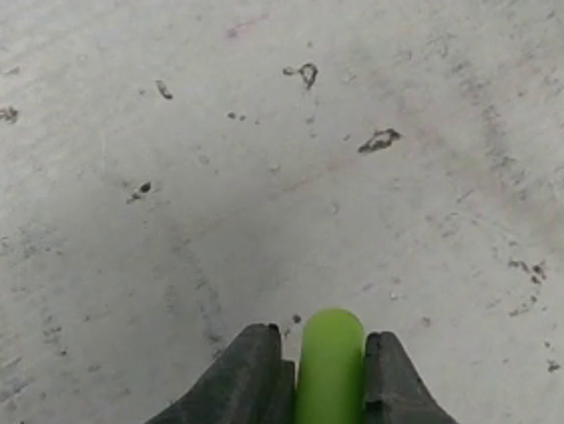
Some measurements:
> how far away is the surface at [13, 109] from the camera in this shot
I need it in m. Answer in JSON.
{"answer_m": 0.186}
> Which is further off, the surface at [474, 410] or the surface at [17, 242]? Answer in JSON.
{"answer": "surface at [474, 410]"}
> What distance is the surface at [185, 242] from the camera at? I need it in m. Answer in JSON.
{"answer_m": 0.196}
